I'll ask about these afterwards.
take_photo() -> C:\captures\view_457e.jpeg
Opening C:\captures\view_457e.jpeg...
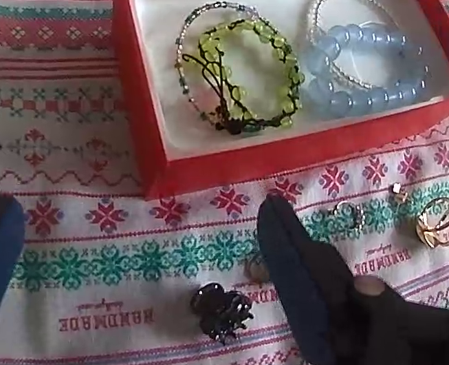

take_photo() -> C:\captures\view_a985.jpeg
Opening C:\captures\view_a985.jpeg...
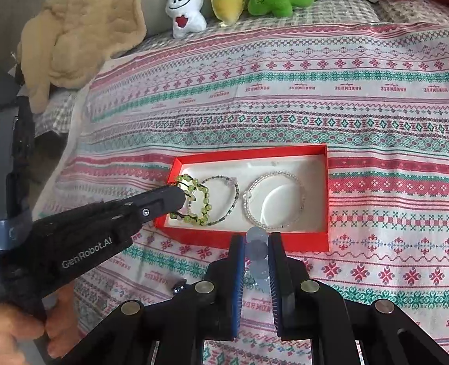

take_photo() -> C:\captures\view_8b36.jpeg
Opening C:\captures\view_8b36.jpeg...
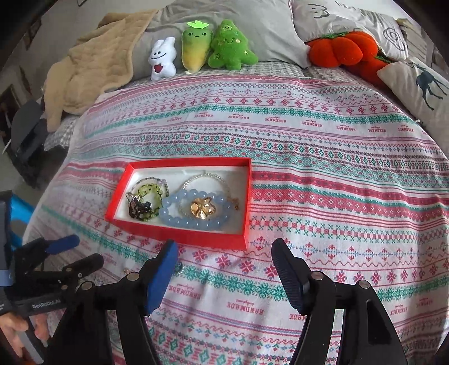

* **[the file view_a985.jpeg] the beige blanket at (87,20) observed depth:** 27.6 in
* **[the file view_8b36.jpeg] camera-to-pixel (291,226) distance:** 7.5 in
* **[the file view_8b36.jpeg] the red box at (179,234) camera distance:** 6.9 in
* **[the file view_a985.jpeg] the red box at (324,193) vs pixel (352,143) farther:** pixel (352,143)
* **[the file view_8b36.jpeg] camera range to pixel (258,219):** 8.3 in
